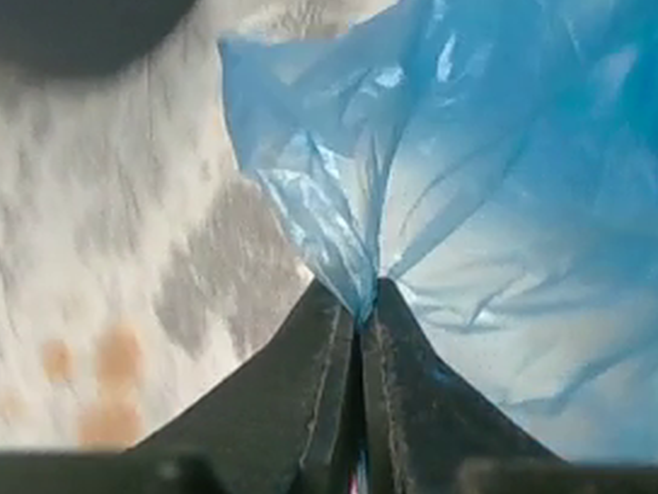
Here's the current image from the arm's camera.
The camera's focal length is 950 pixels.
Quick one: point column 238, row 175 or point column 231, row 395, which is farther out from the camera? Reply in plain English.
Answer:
Between point column 231, row 395 and point column 238, row 175, the one lying at greater depth is point column 238, row 175.
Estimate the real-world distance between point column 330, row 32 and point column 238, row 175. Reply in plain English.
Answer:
The real-world distance between point column 330, row 32 and point column 238, row 175 is approximately 3.4 inches.
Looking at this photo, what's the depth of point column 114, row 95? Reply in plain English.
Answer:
From the lens, point column 114, row 95 is about 20.9 inches away.
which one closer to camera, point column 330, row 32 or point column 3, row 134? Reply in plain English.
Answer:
Looking at point column 330, row 32 and point column 3, row 134, the camera sits closer to point column 330, row 32.
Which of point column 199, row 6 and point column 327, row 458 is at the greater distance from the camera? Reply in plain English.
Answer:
Given point column 199, row 6 and point column 327, row 458, the farther one from the lens is point column 199, row 6.
